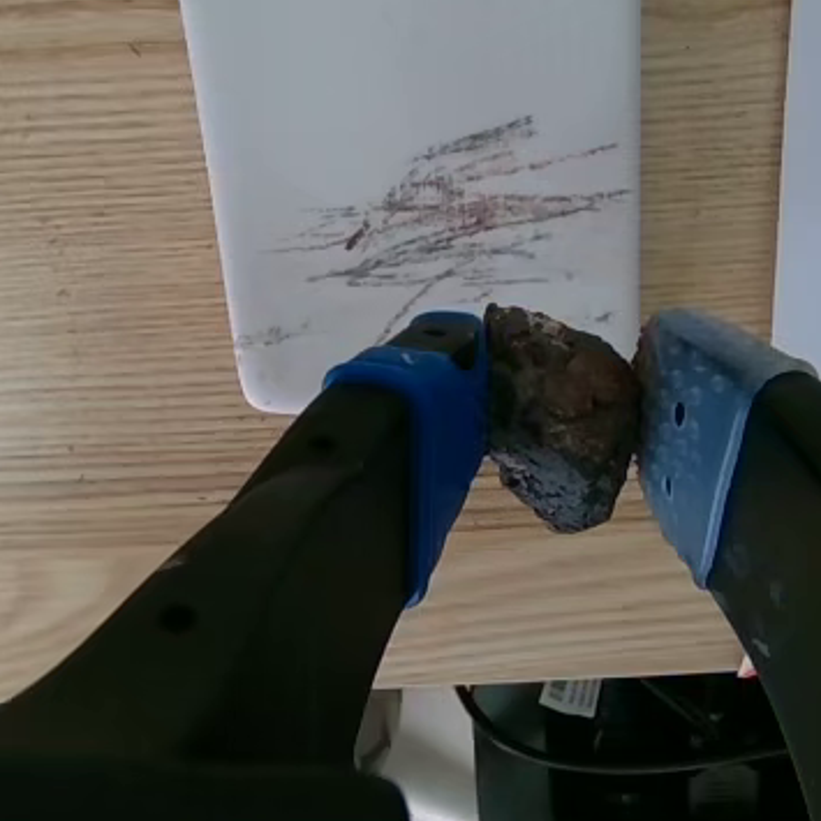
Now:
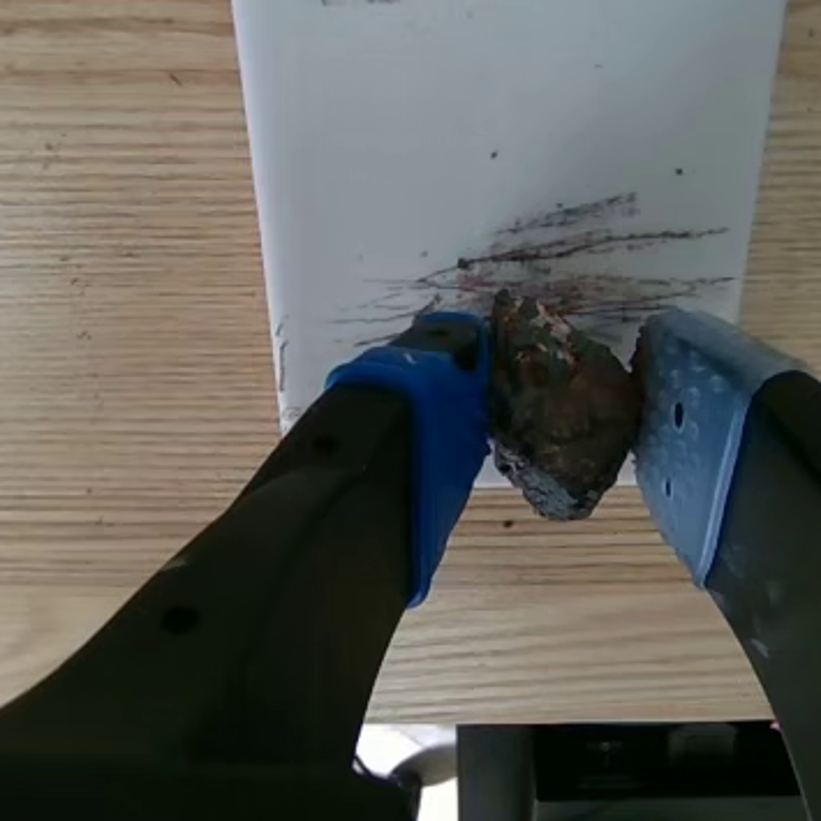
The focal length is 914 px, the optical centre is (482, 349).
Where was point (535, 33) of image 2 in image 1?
out of view
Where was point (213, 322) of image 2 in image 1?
[177, 275]
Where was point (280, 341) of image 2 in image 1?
[231, 275]
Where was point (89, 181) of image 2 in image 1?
[64, 147]
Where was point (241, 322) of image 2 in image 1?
[202, 274]
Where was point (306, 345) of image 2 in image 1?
[254, 277]
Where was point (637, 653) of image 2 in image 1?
[595, 599]
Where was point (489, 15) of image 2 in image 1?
out of view
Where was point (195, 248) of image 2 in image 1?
[158, 205]
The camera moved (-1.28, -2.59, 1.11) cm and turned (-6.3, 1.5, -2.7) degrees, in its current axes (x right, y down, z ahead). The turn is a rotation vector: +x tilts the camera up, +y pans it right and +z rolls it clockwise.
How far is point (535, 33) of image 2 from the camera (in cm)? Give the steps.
Same point in image 1: out of view, so can't triangulate
Depth by eye ≈ 9.7 cm
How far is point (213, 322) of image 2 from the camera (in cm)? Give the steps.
Same point in image 1: (177, 275)
Lens distortion: small
With the camera's turn undone = (177, 275) rotated by (6.3, -1.5, 2.7) degrees = (151, 156)
Shift in y = 156 - 322 = -166 px
Pixels from centre = 156 - 349 = -193 px
Depth = (focal length × move down - pixels from centre × move ahead) / shift = (914 × (-2.59) - (-193) × 1.11) / (-166) = (-2367.26 - (-214.23)) / (-166) = -2153.03 / (-166) = 13.0 cm
